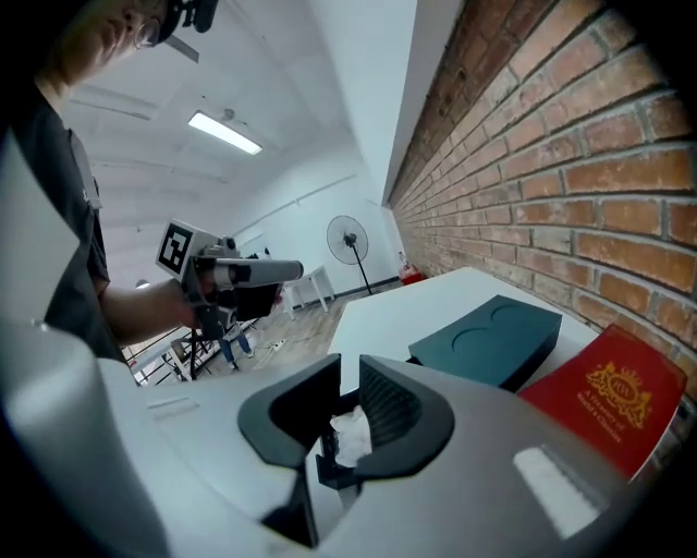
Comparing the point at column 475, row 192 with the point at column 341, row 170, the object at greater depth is the point at column 341, row 170.
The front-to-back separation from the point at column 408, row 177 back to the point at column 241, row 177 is 1.8 m.
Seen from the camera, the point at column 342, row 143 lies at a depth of 2.5 m.
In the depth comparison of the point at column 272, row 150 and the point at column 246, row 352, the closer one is the point at column 246, row 352.
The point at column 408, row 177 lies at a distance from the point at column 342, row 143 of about 2.2 m.
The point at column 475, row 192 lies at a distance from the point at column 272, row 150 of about 3.6 m.
